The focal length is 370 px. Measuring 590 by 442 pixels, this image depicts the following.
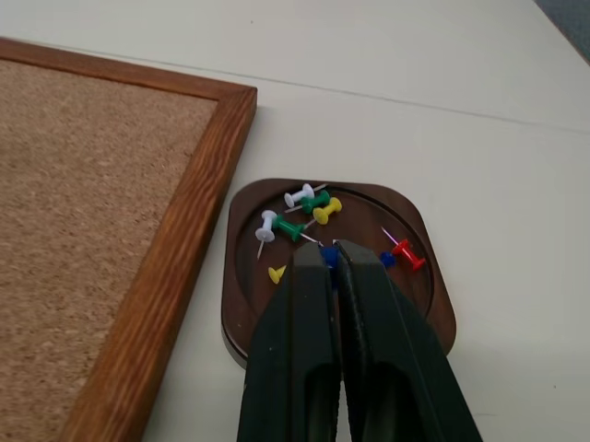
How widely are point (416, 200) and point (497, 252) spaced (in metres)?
0.05

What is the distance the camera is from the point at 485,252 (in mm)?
179

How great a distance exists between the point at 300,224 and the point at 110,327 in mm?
83

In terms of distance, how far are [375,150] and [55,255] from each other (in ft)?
0.55

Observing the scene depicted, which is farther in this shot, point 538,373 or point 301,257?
point 538,373

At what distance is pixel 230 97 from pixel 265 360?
17.0 centimetres

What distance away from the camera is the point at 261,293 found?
5.38 inches

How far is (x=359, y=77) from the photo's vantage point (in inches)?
10.39

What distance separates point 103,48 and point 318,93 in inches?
5.76

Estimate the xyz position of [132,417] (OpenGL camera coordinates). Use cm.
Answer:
(-4.5, -5.5, -10.2)

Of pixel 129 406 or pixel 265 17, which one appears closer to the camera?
pixel 129 406

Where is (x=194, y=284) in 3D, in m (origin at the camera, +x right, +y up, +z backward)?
(-0.038, -0.024, -0.142)

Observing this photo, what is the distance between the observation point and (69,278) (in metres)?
0.13

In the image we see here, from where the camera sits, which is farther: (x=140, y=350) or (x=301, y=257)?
(x=140, y=350)

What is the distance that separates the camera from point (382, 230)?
16.6 centimetres

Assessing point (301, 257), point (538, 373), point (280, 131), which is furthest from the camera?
point (280, 131)

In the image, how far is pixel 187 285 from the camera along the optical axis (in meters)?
0.13

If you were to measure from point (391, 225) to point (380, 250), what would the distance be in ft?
0.05

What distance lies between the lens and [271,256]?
0.483 feet

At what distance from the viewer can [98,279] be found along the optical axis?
0.420ft

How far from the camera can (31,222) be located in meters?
0.14

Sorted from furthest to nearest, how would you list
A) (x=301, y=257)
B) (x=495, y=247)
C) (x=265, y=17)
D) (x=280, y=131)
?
(x=265, y=17), (x=280, y=131), (x=495, y=247), (x=301, y=257)

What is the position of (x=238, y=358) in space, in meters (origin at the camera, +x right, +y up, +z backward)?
(-0.018, -0.046, -0.124)
